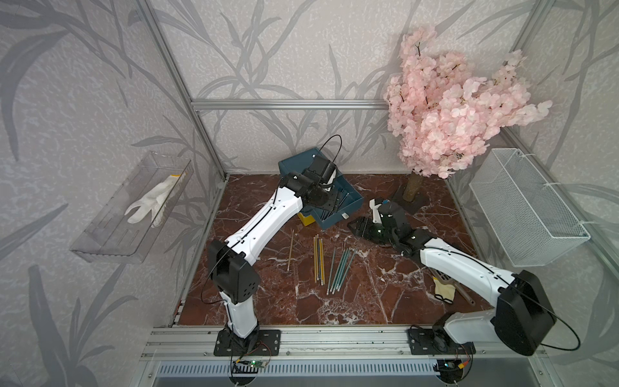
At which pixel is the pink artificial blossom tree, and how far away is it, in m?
(441, 116), 0.627 m
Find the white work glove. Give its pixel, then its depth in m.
(156, 202), 0.649 m
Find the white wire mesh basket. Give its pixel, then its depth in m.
(532, 231), 0.629 m
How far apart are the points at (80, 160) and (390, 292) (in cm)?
96.4
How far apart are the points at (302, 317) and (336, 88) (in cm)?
85.1
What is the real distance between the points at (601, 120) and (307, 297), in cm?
96.4
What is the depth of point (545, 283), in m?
0.737
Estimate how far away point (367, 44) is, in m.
0.817
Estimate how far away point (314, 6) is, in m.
0.734
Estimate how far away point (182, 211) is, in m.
0.945
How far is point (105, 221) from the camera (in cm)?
61.3
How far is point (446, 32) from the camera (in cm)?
79.2
